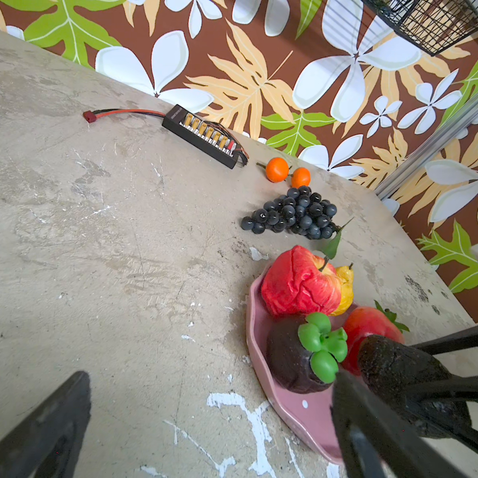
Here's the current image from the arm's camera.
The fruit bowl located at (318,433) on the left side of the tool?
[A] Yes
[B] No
B
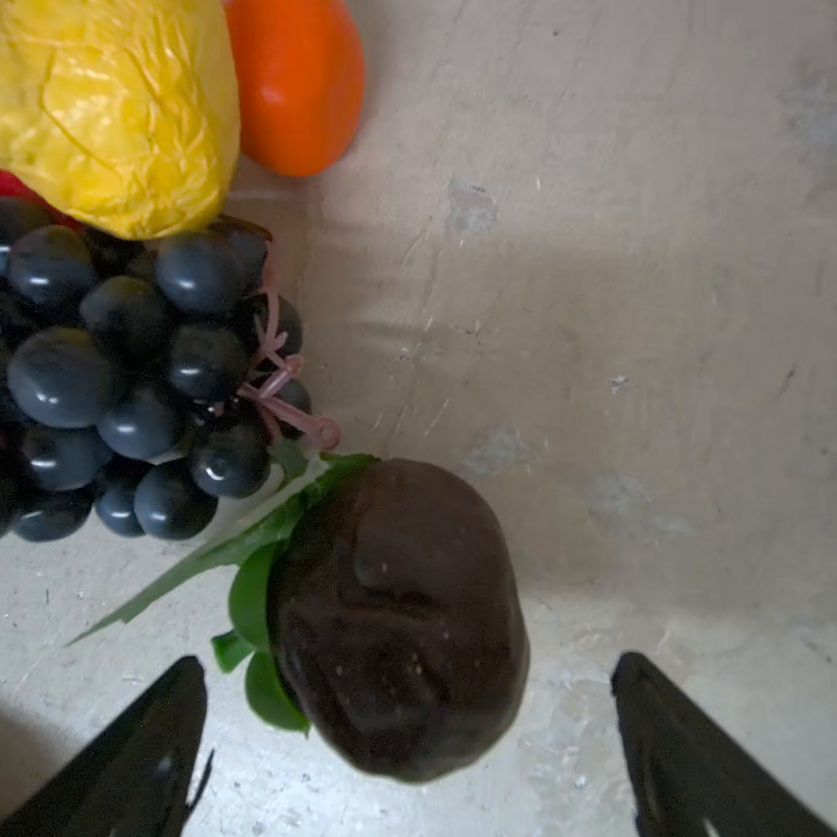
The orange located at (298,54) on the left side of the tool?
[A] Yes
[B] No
A
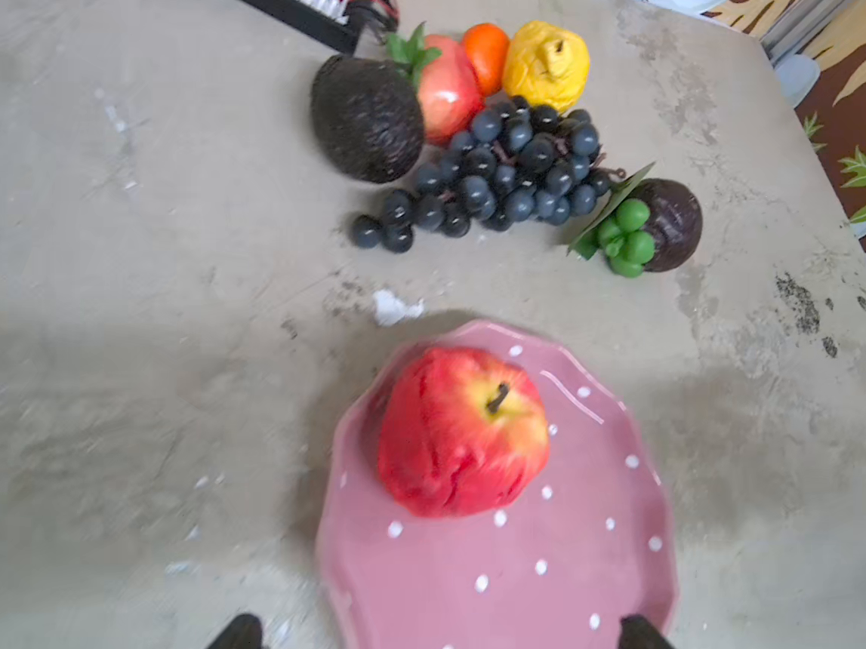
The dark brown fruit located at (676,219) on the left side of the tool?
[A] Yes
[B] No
B
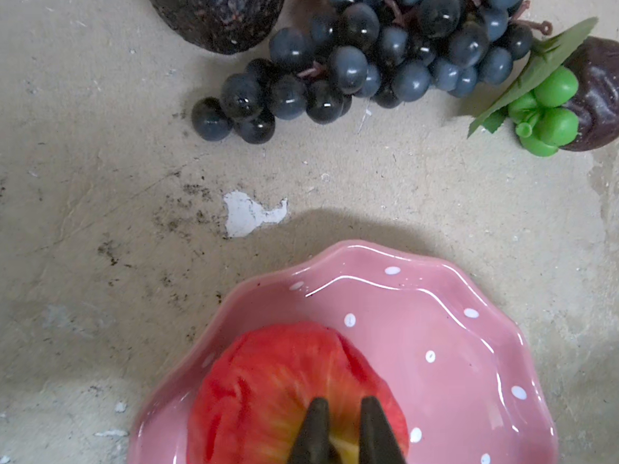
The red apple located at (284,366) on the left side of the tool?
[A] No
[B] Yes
B
